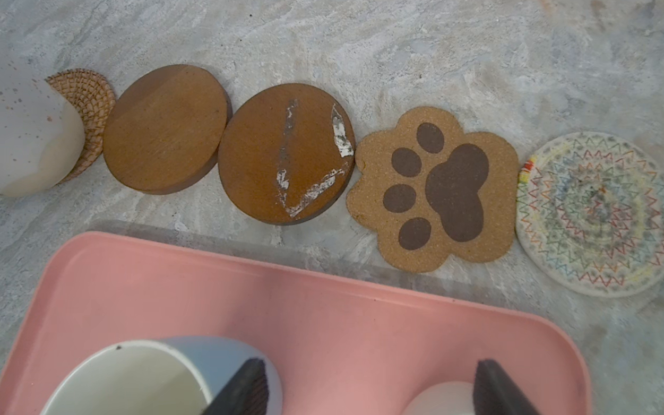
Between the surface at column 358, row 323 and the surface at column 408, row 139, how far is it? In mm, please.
roughly 132 millimetres
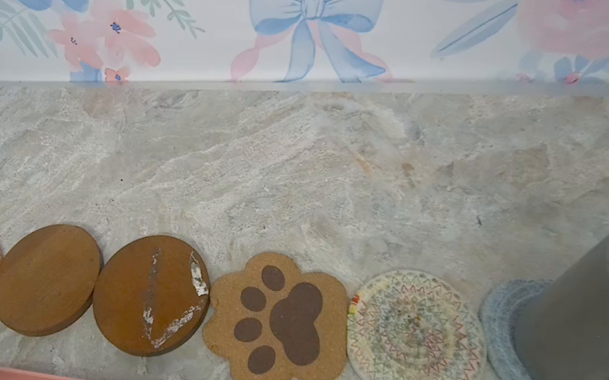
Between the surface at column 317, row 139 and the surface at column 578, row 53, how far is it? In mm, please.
roughly 287 millimetres
